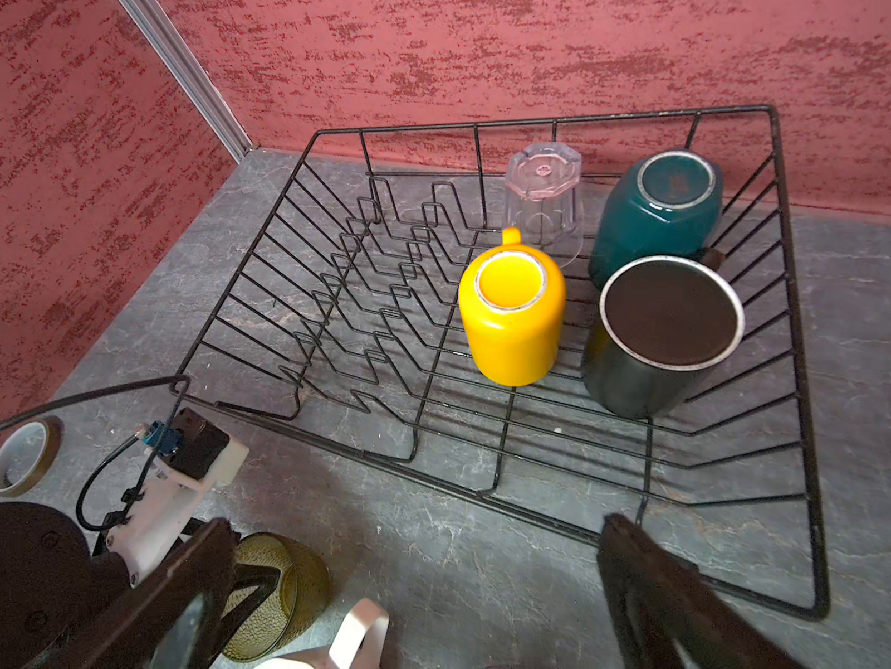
Poking the black mug near (667, 328) so it moves toward the image's vertical centre line: left or right side?
Answer: Right
Which is nearer to bumping into the top border of the picture: the black mug near (667, 328) or the teal mug near (663, 205)?
Answer: The teal mug
Is a leftward move in the image the correct choice for getting from the black mug near (667, 328) to the yellow mug near (511, 294)?
Answer: Yes
If a tracker's offset is estimated x minus true x (rightward positive), and it put the estimate on the teal mug near (663, 205) when the truth was the yellow mug near (511, 294), is the offset negative or positive?
Answer: Positive
Reading the picture downward from its upper edge, which comes last, the teal mug near (663, 205) or the black mug near (667, 328)?
Answer: The black mug
Which half of the photo, left or right, would you crop off to get rid of the teal mug near (663, 205)?
Answer: Right
